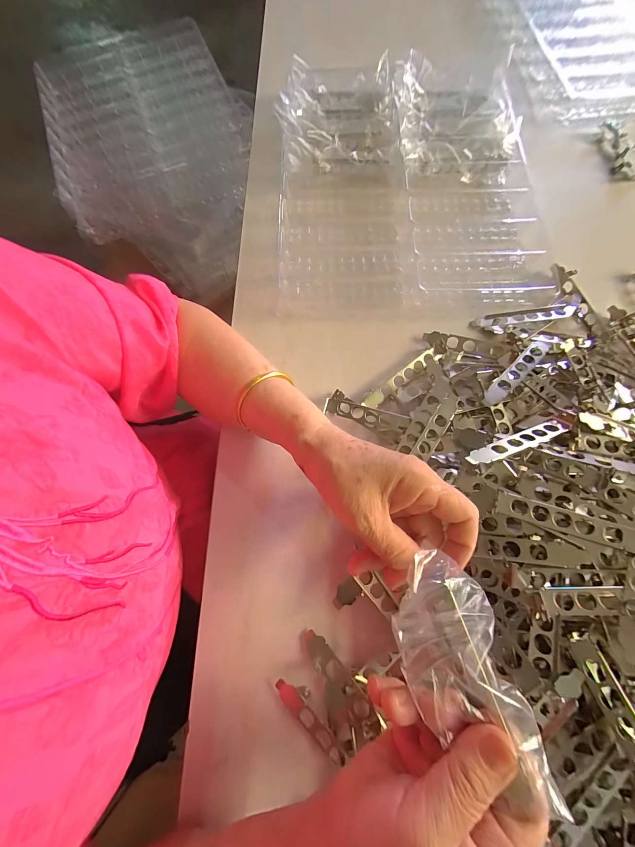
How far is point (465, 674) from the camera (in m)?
0.167
